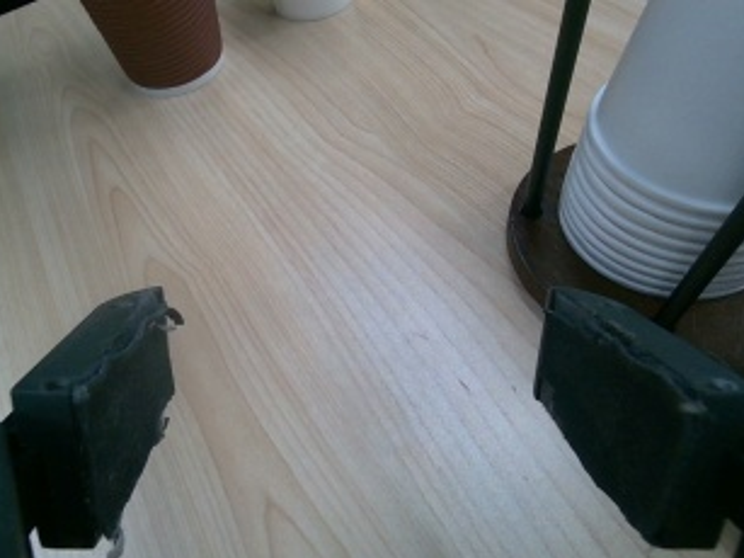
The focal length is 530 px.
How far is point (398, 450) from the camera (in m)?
0.18
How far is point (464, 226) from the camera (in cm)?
23.0
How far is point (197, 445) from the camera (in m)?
0.19
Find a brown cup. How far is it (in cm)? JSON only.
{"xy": [161, 32], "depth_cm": 28.9}
